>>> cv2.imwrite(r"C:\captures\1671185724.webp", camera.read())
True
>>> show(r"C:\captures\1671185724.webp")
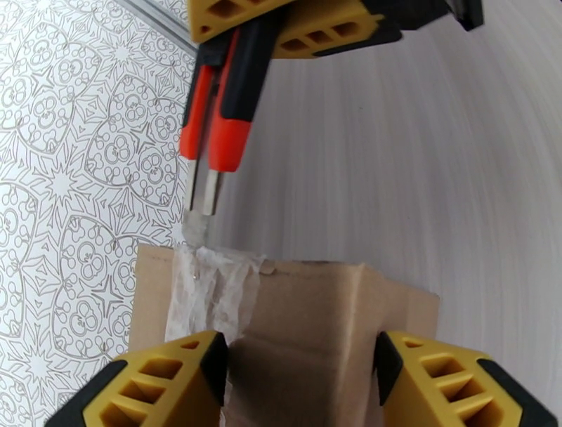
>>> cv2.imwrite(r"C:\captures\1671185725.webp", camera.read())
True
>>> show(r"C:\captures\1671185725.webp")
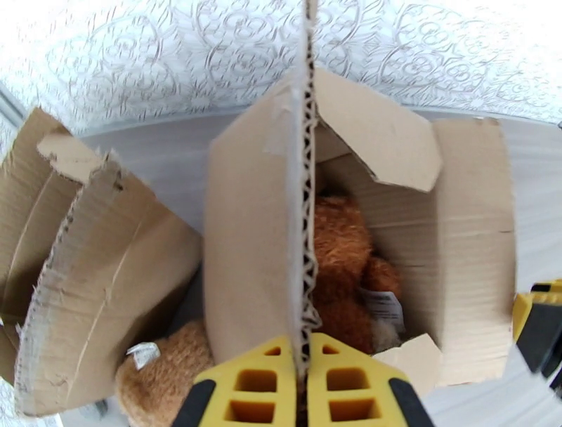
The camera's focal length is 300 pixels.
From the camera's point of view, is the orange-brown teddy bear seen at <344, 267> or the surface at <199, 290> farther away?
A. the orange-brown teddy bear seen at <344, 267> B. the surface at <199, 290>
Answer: B
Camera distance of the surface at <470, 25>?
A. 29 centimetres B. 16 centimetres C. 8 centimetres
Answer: A
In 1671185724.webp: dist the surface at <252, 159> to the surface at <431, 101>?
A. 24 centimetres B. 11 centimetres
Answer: A
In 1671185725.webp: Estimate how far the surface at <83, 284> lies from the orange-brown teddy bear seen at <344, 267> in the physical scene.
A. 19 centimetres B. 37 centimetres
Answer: A
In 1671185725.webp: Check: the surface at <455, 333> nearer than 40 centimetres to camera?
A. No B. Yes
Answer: B
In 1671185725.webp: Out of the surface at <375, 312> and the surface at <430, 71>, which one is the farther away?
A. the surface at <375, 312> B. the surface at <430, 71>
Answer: B
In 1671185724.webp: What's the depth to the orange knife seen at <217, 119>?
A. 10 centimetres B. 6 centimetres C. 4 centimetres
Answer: A
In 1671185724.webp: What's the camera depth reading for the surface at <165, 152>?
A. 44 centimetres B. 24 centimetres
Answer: A
